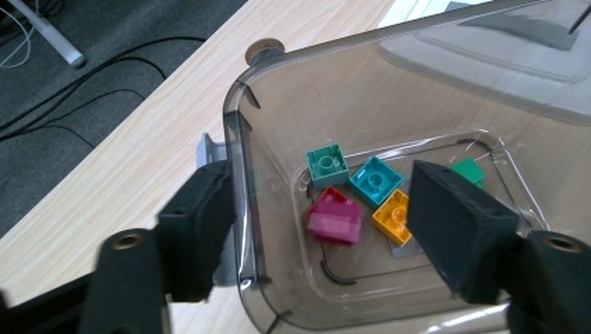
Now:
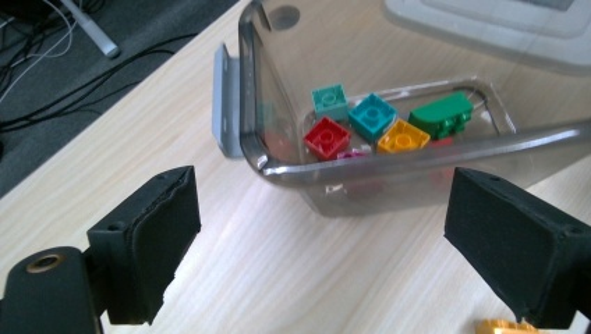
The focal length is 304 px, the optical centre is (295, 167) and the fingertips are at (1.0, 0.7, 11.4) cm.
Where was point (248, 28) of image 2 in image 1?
[234, 117]
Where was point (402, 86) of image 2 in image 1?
[402, 141]
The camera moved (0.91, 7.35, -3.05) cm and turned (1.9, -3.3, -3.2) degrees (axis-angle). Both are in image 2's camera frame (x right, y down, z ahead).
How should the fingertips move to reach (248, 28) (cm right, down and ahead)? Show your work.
Same point in image 1: (234, 117)
Lens distortion: small
Corrected for the turn = (234, 117) rotated by (-1.9, 3.3, 3.2) degrees = (255, 125)
Shift in y = 125 - 28 = 97 px
Pixels from centre = 125 - 167 = -42 px
Depth = (focal length · move down - pixels from centre · move ahead) / shift = (304 · 7.35 - (-42) · (-3.05)) / 97 = (2234.4 - 128.1) / 97 = 2106.3 / 97 = 21.7 cm
Right of the camera = (x - centre x) · depth / focal length = (248 - 295) · 21.7 / 304 = -3.4 cm
Down from the camera = (y - centre y) · depth / focal length = (28 - 167) · 21.7 / 304 = -9.9 cm
Offset = (right, down, depth) - fingertips = (-3.4, -9.9, 21.7) - (1.0, 0.7, 11.4) = (-4.4, -10.6, 10.3) cm
Between the fingers? no
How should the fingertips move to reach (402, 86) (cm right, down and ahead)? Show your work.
Same point in image 1: (402, 141)
Lens distortion: small
Corrected for the turn = (402, 141) rotated by (-1.9, 3.3, 3.2) degrees = (423, 157)
Shift in y = 157 - 86 = 71 px
Pixels from centre = 157 - 167 = -10 px
Depth = (focal length · move down - pixels from centre · move ahead) / shift = (304 · 7.35 - (-10) · (-3.05)) / 71 = (2234.4 - 30.5) / 71 = 2203.9 / 71 = 31.0 cm
Right of the camera = (x - centre x) · depth / focal length = (402 - 295) · 31.0 / 304 = 10.9 cm
Down from the camera = (y - centre y) · depth / focal length = (86 - 167) · 31.0 / 304 = -8.3 cm
Offset = (right, down, depth) - fingertips = (10.9, -8.3, 31.0) - (1.0, 0.7, 11.4) = (9.9, -9.0, 19.6) cm
Between the fingers? no
